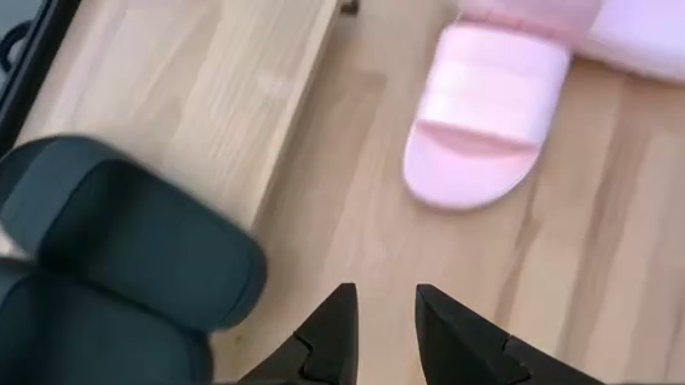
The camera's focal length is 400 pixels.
Input: How far past the fingertips, in the pointing direction, is the black slide at (111, 227)?
Output: 17.0 cm
Input: What's the approach-axis offset to the textured strap at (61, 168) from the fingertips?
Output: 16.9 cm
Input: Compared with the jaws, is the black slide at (111, 227) on the left or the right?
Output: left
Input: Am I to the right of the textured strap at (61, 168), meaning I should slide left?
Output: yes
